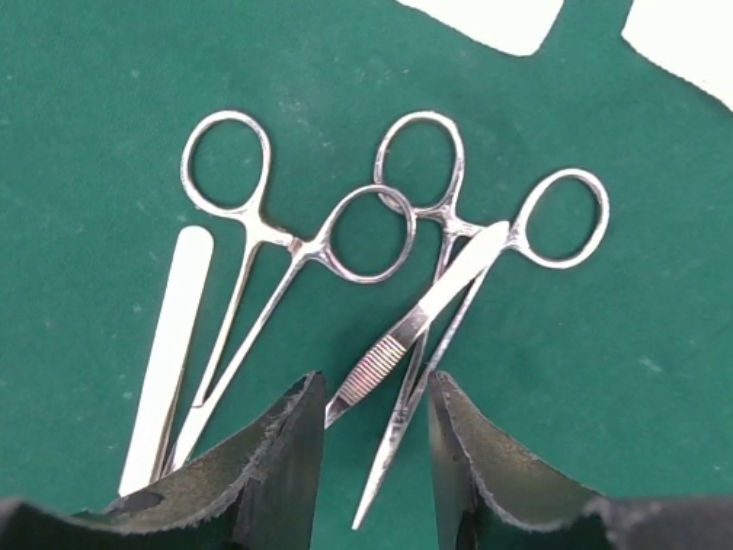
i need the depth for the clamp located at column 407, row 400
Answer in centimetres.
Answer:
16.8
Compute the depth of the flat steel handle located at column 167, row 354 in camera coordinates. Answer in centimetres.
Answer:
16.9
As seen in the photo, which lies farther from the camera: the spot at column 615, row 184 or the spot at column 303, row 390?
Answer:
spot at column 615, row 184
i need the depth for the spot at column 549, row 159
Answer in centimetres.
Answer:
15.1
What is the true 3D distance from the flat steel handle located at column 167, row 354 to the clamp located at column 407, row 400, in centimetres?
Answer:
7.1
Could you estimate how far the spot at column 217, row 5 is from the camera, in centimetres?
Answer:
14.7
